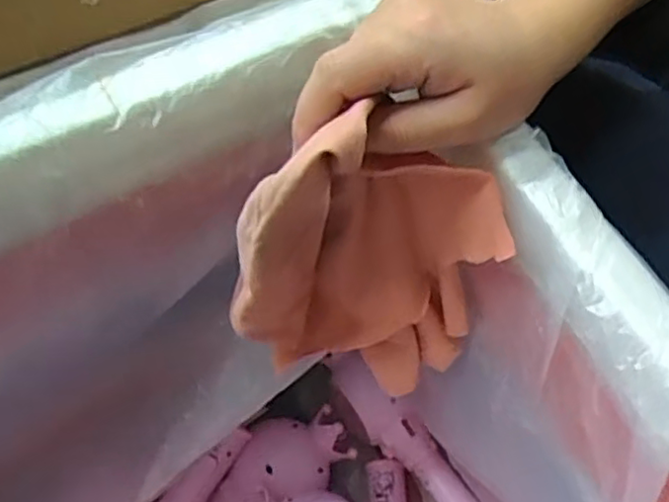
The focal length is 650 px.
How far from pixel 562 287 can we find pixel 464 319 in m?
0.080

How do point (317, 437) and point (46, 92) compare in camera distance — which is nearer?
point (46, 92)

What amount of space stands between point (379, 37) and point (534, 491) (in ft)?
0.798

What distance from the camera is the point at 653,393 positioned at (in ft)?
0.787

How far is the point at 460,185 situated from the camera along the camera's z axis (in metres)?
0.284

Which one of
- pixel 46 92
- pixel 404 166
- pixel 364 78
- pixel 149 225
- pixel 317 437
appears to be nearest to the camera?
pixel 364 78

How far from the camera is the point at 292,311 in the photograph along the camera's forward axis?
1.103ft

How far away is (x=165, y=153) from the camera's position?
0.321 metres

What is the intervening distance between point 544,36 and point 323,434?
0.410 meters

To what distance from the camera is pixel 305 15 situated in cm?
33.0

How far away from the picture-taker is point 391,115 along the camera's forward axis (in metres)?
0.266

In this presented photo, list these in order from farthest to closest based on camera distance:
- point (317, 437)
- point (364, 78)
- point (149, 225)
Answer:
point (317, 437) → point (149, 225) → point (364, 78)

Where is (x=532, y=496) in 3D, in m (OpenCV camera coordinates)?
(0.105, 0.131, 0.342)

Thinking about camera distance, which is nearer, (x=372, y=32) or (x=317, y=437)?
(x=372, y=32)

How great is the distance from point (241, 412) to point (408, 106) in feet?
0.737

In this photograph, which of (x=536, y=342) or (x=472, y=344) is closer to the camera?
(x=536, y=342)

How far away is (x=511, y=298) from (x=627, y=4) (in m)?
0.145

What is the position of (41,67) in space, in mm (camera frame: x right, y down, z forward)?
(-153, -96, 354)

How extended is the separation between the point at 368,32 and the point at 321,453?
42.1cm

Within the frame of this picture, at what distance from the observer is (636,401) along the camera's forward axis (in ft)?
0.807

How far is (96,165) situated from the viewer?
1.015ft

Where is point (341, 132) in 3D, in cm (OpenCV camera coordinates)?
(0.3, -4.4, 24.1)

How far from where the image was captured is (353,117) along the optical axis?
247mm
